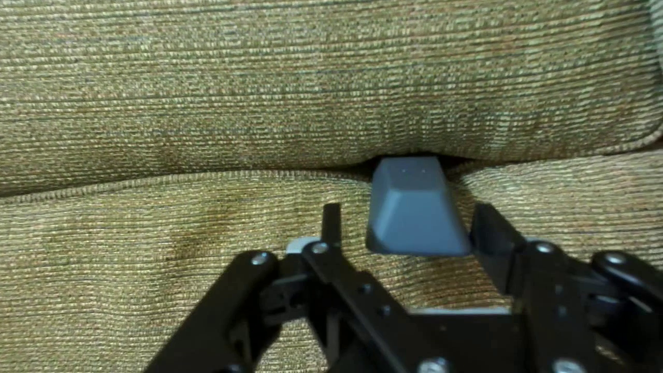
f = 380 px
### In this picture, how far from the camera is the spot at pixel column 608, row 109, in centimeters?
20.3 cm

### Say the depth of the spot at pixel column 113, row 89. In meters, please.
0.210 m

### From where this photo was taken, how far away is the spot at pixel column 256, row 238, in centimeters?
21.9 cm

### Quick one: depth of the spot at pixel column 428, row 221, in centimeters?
15.6 cm

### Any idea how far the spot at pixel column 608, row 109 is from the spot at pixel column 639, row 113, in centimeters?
1.8 cm

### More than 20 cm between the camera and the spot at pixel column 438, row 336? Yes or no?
no

